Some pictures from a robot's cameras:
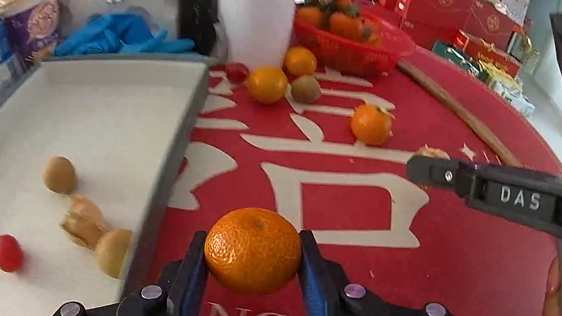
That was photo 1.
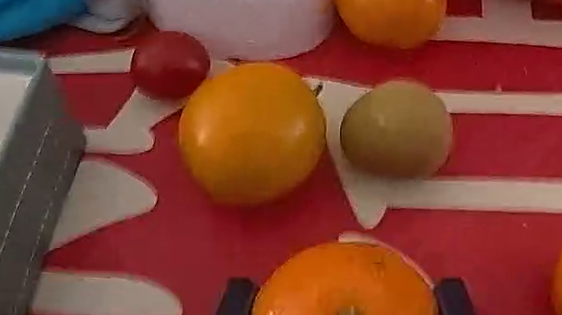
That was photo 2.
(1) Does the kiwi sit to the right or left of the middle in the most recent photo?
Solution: Right
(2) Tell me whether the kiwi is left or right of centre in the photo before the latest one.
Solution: Left
